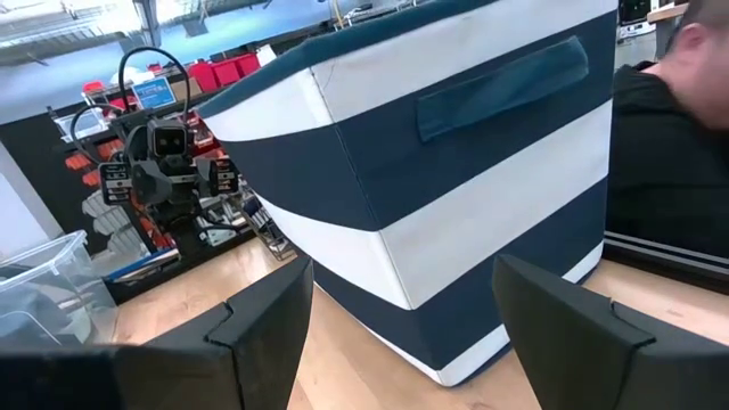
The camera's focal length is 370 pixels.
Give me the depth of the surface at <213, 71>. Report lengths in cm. 225.3 centimetres.
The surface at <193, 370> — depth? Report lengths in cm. 4.7 centimetres.
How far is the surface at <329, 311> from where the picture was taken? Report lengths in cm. 43.3 centimetres.
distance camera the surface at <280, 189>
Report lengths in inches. 11.2 inches.
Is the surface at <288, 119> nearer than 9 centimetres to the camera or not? No.
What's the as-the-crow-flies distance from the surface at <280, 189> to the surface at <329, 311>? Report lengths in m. 0.203 metres.
